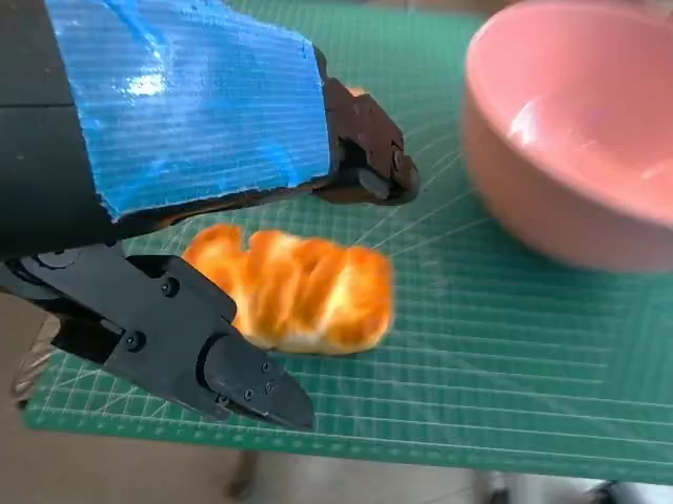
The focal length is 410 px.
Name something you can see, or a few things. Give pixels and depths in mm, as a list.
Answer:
- bread (296, 291): 202 mm

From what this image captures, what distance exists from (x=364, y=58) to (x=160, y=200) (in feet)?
1.189

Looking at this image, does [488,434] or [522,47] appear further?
[522,47]

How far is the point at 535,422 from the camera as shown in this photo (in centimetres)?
21.1

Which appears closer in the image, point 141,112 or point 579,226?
point 141,112

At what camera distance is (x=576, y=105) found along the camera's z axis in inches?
12.24

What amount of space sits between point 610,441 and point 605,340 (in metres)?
0.057

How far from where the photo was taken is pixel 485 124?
8.57 inches

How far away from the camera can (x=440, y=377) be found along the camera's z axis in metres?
0.221

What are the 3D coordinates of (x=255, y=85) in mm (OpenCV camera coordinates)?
(-14, -29, 71)

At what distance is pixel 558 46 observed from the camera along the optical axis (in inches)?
11.21

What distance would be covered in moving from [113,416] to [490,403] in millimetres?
191

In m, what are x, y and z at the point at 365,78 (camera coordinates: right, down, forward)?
(0.026, -0.154, 0.359)

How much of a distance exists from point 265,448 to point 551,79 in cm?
31.0

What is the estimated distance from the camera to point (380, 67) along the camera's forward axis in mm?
369

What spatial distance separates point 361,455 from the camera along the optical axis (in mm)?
198

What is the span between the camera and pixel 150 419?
20.1 cm
